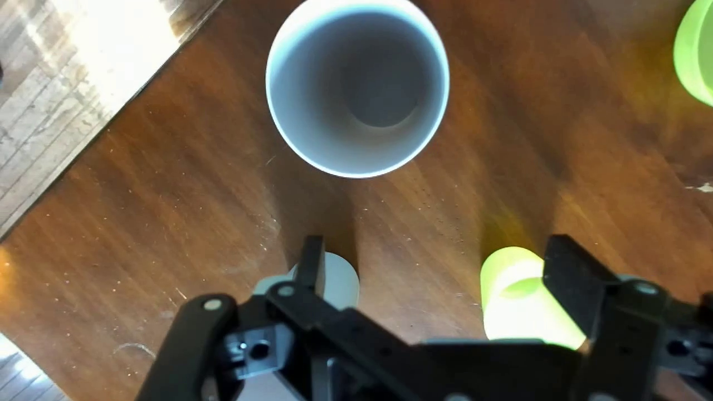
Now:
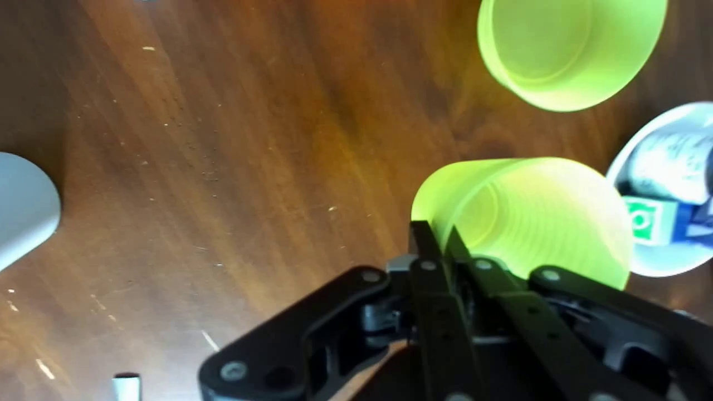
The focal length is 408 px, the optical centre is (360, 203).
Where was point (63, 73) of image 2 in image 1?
[348, 191]
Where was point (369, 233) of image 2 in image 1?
[599, 259]
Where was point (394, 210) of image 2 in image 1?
[619, 235]
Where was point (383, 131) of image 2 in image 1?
[596, 172]
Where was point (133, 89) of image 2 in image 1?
[394, 190]
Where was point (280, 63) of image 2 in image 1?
[498, 143]
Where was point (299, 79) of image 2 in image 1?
[515, 151]
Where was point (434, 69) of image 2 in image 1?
[636, 109]
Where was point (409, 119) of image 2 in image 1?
[619, 156]
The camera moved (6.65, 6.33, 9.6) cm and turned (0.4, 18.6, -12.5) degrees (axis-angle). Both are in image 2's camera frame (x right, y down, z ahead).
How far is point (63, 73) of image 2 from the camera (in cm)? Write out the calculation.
Match in image 1: (348, 191)
Lens distortion: small
Without the rotation = (348, 191) rotated by (-0.4, -18.6, 12.5) degrees = (213, 176)
Parallax in x = 213 − 63 = 150 px
Pixels from centre = 213 − 360 = -147 px
Depth = (focal length × move right − pixels from centre × move ahead) ÷ parallax = (408 × 6.65 − (-147) × 9.6) ÷ 150 = (2713.2 − (-1411.2)) ÷ 150 = 4124.4 ÷ 150 = 27.5 cm
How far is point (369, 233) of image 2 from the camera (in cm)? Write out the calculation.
Match in image 1: (599, 259)
Lens distortion: small
Without the rotation = (599, 259) rotated by (-0.4, -18.6, 12.5) degrees = (431, 287)
Parallax in x = 431 − 369 = 62 px
Pixels from centre = 431 − 360 = 71 px
Depth = (focal length × move right − pixels from centre × move ahead) ÷ parallax = (408 × 6.65 − 71 × 9.6) ÷ 62 = (2713.2 − 681.6) ÷ 62 = 2031.6 ÷ 62 = 32.8 cm
